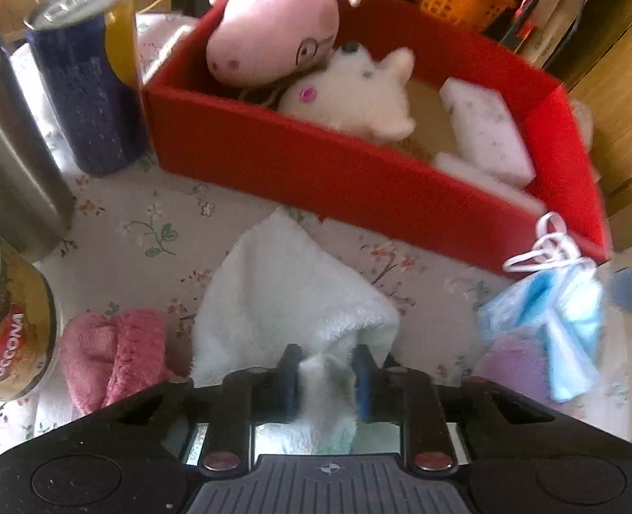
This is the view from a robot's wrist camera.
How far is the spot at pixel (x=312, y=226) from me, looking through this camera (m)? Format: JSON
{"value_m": 0.207}

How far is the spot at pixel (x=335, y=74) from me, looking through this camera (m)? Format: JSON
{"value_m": 0.190}

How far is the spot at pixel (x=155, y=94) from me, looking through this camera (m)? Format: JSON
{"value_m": 0.143}

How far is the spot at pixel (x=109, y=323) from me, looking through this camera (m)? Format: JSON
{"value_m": 0.125}

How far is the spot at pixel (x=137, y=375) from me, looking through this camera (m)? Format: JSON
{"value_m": 0.114}

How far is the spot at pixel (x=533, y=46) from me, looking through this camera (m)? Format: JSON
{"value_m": 0.518}

